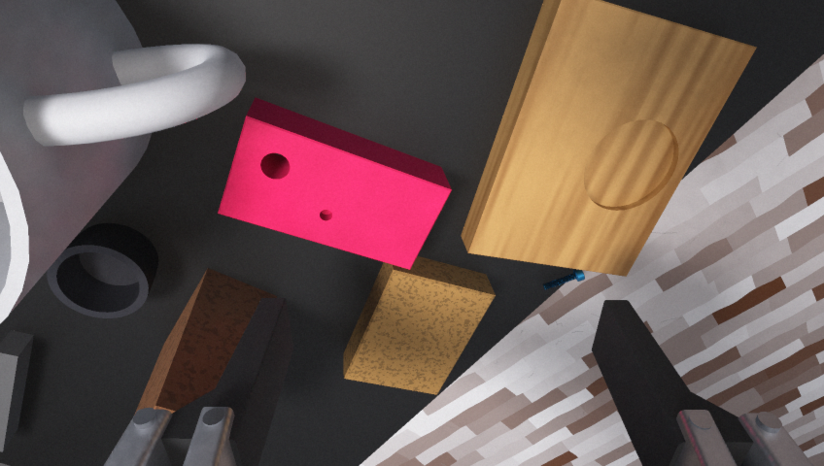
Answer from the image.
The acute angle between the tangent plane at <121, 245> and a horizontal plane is 86°.
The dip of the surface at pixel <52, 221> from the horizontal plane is 90°.
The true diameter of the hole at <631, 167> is 3.6 cm.
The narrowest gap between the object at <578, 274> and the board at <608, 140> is 0.6 cm.
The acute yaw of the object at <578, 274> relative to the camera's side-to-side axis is 20°.
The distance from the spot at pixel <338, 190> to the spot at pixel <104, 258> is 9.5 cm.
